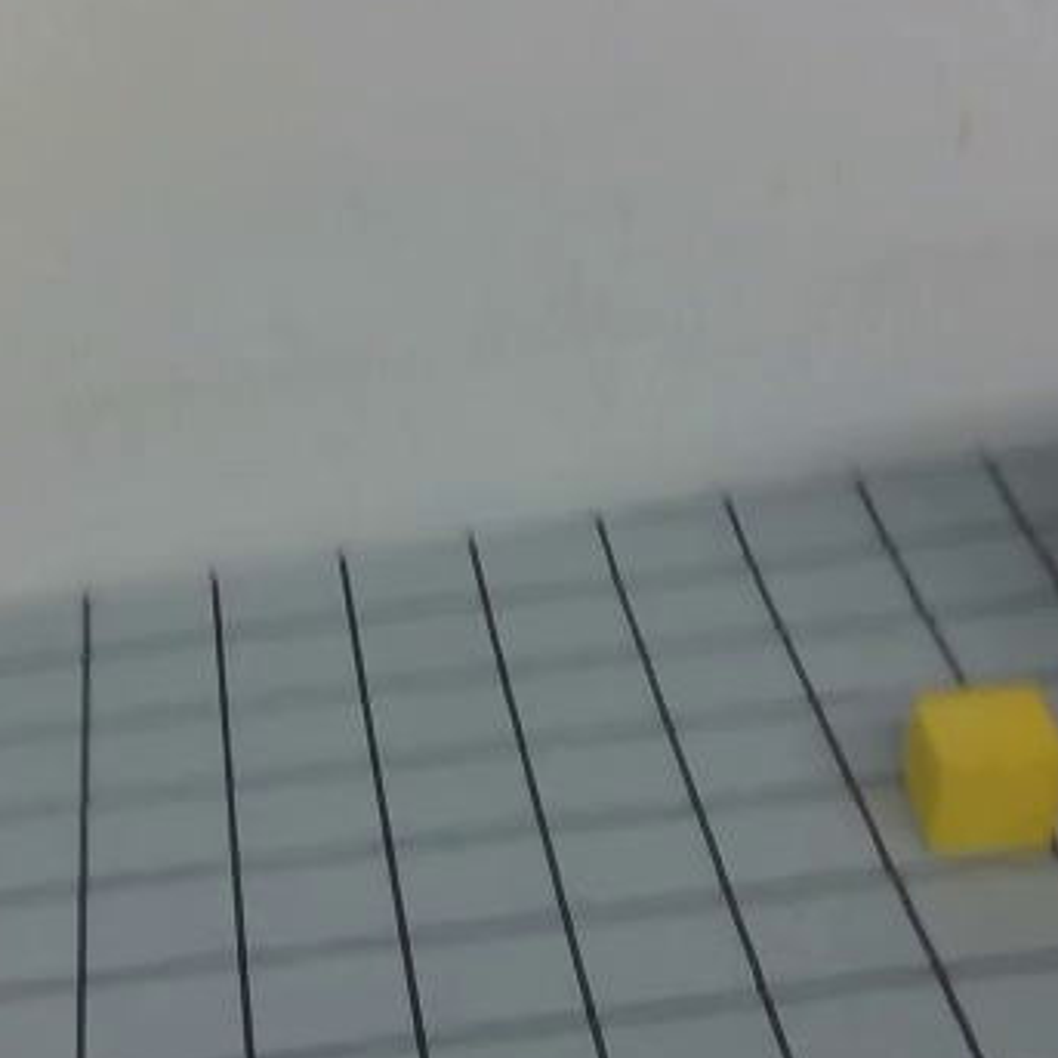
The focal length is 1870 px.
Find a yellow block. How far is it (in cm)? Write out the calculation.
Position in the image: (988, 769)
Edges: (987, 686), (987, 852)
Apparent span = 852 - 686 = 166 px
Physical span ≈ 5.4 cm
Distance = focal length · physical span / apparent span = 1870 · 5.4 / 166 = 60.8 cm
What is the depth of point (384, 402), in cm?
74.5
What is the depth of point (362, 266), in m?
0.705
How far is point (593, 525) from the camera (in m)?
0.784
